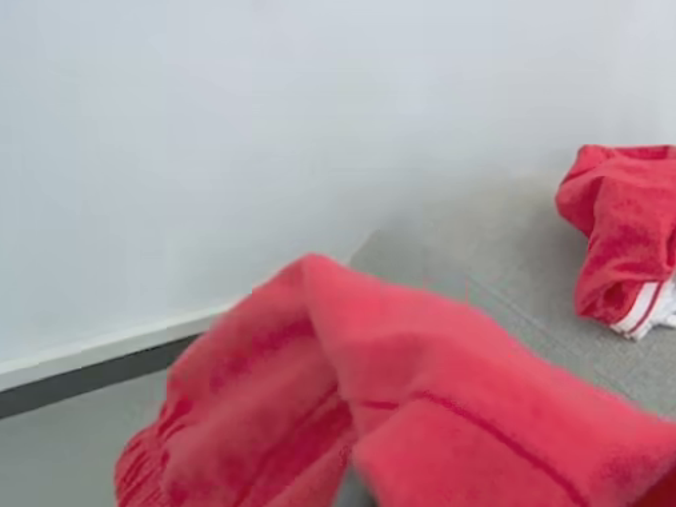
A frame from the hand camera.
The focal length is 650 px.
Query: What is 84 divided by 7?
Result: 12
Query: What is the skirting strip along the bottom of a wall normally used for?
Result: It covers the join between the wall and the floor and protects the wall from knocks.
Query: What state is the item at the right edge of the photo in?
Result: Crumpled up
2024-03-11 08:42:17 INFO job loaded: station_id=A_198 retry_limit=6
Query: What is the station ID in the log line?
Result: The station ID is A_198.
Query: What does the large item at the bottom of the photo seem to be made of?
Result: Soft fabric
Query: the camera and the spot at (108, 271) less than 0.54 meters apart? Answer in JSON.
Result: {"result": false}
